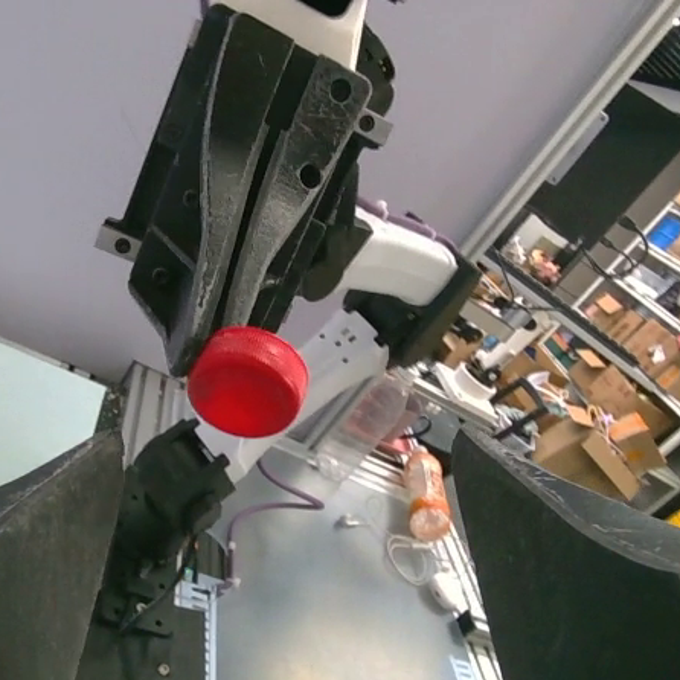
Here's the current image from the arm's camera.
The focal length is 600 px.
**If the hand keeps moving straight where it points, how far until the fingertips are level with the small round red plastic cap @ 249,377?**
It's 14 millimeters.

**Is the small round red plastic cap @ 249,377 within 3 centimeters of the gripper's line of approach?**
yes

